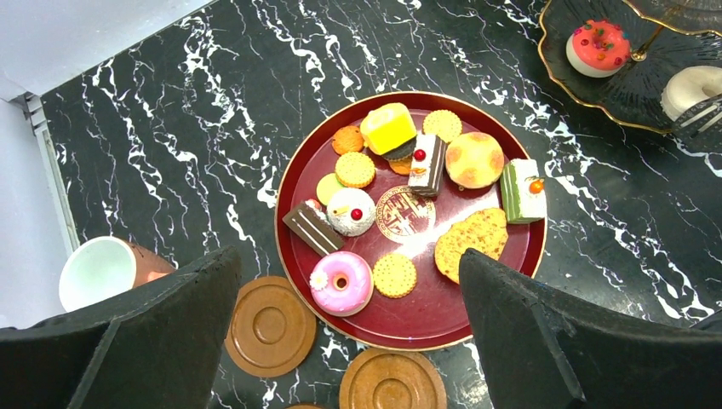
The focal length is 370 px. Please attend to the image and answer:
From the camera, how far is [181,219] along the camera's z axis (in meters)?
0.478

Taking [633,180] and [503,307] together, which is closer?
[503,307]

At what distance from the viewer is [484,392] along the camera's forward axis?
373 millimetres

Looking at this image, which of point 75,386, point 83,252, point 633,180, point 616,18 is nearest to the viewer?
point 75,386

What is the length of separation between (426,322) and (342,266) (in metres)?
0.108

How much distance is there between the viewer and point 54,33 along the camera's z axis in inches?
21.19

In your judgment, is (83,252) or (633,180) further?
(633,180)

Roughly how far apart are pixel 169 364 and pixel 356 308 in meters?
0.307

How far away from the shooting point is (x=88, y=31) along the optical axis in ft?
1.828

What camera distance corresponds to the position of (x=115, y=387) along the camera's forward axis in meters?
0.071

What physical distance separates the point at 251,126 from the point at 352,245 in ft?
0.723

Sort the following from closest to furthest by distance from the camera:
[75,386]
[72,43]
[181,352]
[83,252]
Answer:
1. [75,386]
2. [181,352]
3. [83,252]
4. [72,43]

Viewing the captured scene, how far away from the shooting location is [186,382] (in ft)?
0.334

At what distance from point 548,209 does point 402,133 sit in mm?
187

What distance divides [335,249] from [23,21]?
54.3 cm

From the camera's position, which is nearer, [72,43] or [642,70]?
[642,70]

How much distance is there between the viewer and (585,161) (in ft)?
1.396

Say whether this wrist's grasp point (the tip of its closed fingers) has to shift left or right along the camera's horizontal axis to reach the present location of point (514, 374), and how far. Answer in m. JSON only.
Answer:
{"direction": "right", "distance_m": 0.046}

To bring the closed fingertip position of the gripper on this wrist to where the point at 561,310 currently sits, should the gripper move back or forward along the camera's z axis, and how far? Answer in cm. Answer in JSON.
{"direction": "back", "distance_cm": 6.8}

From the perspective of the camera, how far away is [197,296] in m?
0.108

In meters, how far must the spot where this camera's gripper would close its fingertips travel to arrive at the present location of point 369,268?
0.259

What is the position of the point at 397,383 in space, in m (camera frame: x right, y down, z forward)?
(0.045, 0.182, 0.381)

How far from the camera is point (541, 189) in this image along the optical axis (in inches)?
14.66

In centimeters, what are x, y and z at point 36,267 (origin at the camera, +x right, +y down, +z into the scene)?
(-41.5, 7.8, 47.5)

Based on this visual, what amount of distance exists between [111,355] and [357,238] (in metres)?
0.365

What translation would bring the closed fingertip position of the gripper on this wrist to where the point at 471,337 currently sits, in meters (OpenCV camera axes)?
(0.119, 0.112, 0.216)

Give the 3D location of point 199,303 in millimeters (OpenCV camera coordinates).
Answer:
(-47, 29, 110)
